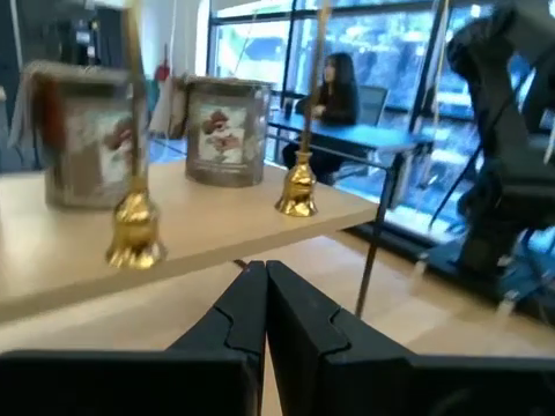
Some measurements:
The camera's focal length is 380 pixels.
[INFO] the cups width across: 7.4 cm.
[INFO] more distant: the cups or the gold bases: The cups.
[INFO] the gold bases located at (135,231)–the cups located at (227,127) distance: 15.6 cm.
